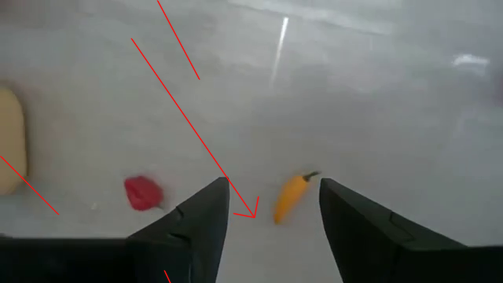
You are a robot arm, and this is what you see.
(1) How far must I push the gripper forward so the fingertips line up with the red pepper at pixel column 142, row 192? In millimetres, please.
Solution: 117 millimeters
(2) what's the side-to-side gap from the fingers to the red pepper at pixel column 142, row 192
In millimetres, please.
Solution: 117 millimeters left
